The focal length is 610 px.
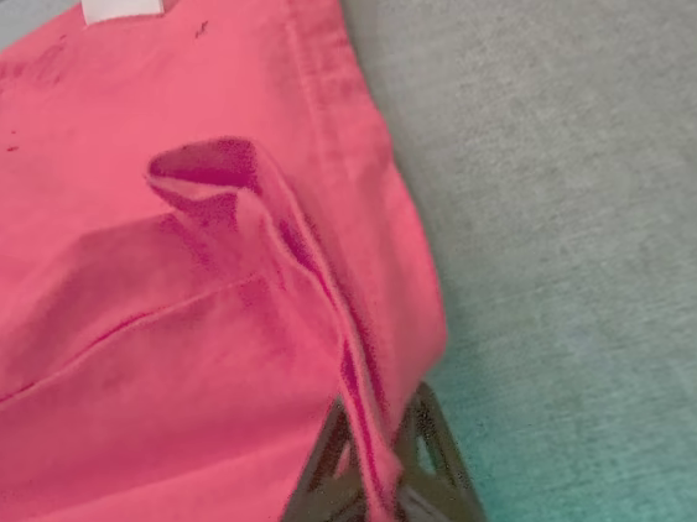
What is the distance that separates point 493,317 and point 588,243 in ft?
0.09

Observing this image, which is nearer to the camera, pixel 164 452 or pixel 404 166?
pixel 164 452

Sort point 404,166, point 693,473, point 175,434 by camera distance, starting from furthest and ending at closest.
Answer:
point 404,166, point 175,434, point 693,473

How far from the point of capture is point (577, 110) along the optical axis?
5.96 inches

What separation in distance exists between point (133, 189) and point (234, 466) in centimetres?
8.8

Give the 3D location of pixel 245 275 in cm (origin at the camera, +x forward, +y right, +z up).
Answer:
(13.1, -2.2, -0.3)

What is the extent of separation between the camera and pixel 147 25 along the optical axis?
0.22 m

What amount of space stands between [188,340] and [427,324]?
0.161 ft

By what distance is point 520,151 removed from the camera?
148mm

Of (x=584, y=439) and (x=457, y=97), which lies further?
(x=457, y=97)

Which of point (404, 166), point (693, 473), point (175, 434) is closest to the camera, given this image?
point (693, 473)

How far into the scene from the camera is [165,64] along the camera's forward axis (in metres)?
0.20

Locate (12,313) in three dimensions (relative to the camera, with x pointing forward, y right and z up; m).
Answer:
(0.130, -0.070, -0.011)

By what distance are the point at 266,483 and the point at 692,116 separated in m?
0.12

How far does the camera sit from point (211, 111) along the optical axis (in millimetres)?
174

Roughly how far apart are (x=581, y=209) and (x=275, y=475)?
0.282 feet

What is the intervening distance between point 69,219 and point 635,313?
0.14 meters

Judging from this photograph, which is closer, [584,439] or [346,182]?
[584,439]

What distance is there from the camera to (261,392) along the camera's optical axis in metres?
0.12

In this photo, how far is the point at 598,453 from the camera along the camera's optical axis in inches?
4.08

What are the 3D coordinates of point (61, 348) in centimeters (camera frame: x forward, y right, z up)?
(12.8, -6.0, -1.8)

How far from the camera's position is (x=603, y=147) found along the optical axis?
5.62 inches

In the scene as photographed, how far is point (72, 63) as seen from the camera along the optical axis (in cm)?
22.5
